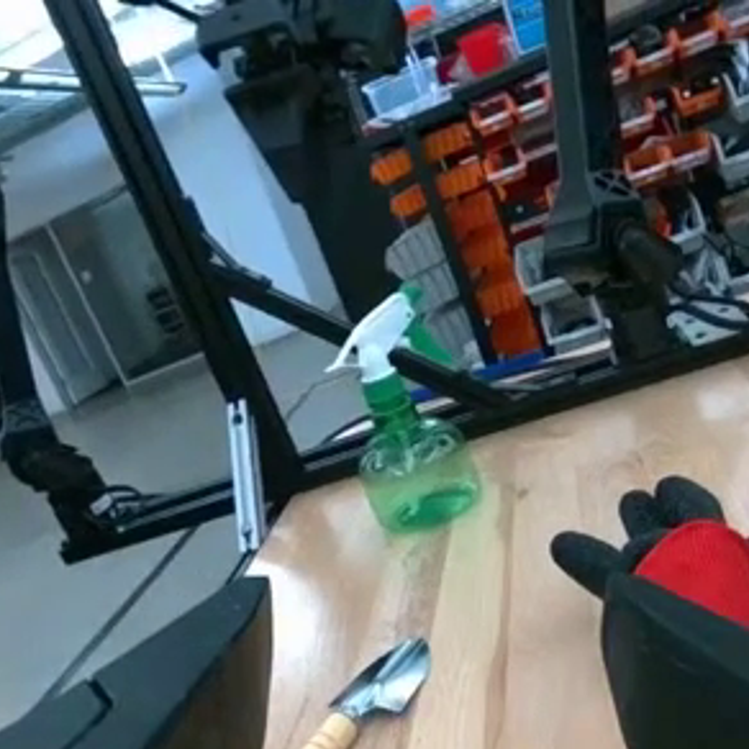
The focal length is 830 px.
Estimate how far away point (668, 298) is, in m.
0.73
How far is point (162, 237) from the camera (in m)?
0.75
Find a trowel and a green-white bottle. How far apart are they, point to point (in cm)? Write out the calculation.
Trowel: pixel (391, 678), depth ≈ 45.3 cm
Green-white bottle: pixel (419, 475), depth ≈ 62.1 cm
Difference in the image plane ≈ 11.2 cm
Depth difference = 62.1 - 45.3 = 16.8 cm
Total distance = √(difference in the image plane² + depth difference²) = √(11.2² + 16.8²) = 20.2 cm
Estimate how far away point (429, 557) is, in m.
0.58
